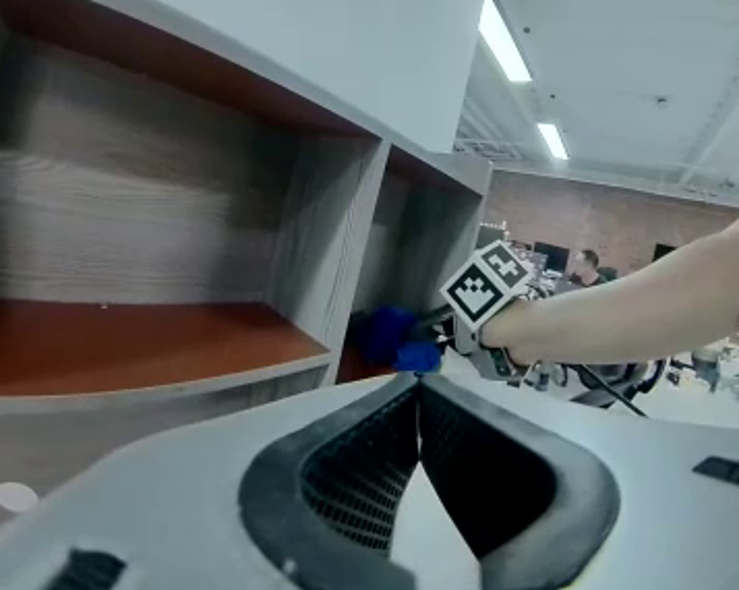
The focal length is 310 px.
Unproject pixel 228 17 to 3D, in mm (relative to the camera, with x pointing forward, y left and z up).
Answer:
(215, 147, 253)

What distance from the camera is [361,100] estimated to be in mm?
368

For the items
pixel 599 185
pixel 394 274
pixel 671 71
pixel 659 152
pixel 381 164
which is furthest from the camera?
pixel 599 185

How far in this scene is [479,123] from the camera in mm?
3708

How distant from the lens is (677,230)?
3084 millimetres

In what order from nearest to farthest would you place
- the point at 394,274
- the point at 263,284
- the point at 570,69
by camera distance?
the point at 263,284 < the point at 394,274 < the point at 570,69

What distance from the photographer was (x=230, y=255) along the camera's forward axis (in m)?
0.332

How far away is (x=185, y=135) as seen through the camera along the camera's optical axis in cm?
24.8

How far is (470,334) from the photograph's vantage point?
14.15 inches

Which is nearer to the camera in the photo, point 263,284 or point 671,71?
point 263,284

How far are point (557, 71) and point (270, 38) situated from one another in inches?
127.34

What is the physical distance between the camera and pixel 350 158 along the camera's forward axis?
0.910 ft

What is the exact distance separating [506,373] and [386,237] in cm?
28.0

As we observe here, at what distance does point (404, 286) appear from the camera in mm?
556

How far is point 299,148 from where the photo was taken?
13.10 inches

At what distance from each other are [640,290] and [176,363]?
0.403m

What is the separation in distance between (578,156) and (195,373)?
4988 millimetres

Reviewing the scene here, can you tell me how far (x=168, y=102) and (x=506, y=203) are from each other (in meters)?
4.922

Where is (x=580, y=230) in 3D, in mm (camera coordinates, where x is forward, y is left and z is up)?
(3843, -3055, 819)

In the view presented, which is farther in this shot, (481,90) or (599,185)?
(599,185)

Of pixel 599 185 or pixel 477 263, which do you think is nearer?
pixel 477 263

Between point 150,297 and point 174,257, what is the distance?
45 millimetres

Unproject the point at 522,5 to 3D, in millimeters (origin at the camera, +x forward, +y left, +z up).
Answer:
(1458, -1079, 2065)
